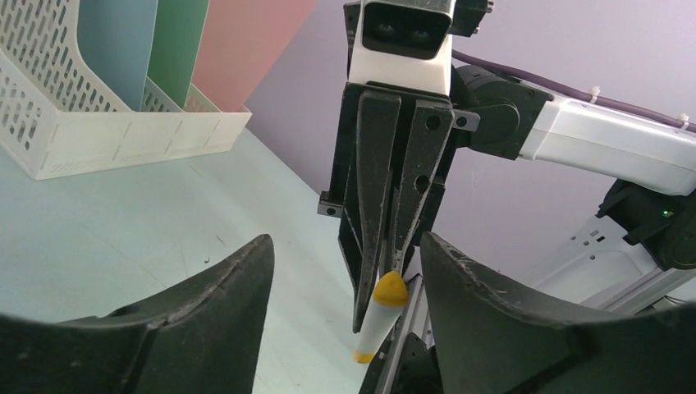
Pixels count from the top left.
What left-right shift would put the TCP in line with the yellow-capped marker? Tell me briefly.
About 0.6 inches to the right.
